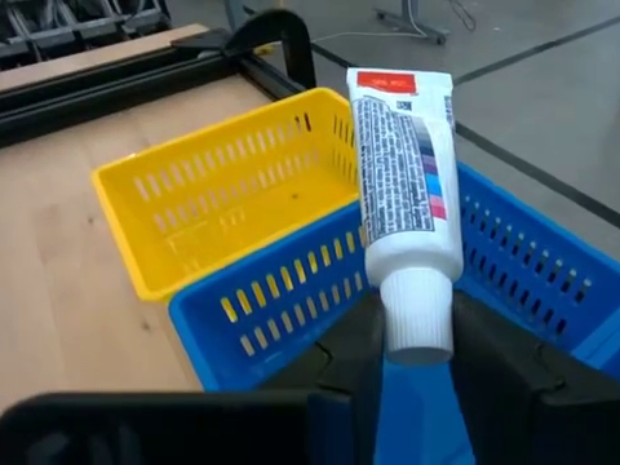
Please determine how far apart the white tube at 399,98 and the blue slatted plastic bin at 253,311 are.
A. 11.4 centimeters
B. 33.9 centimeters
C. 19.7 centimeters
A
For my lab report, what is the width of the white tube?
2.5 centimeters
So how far away from us is the blue slatted plastic bin at 253,311 in this picture?
A. 12.1 centimeters
B. 28.7 centimeters
C. 18.6 centimeters
C
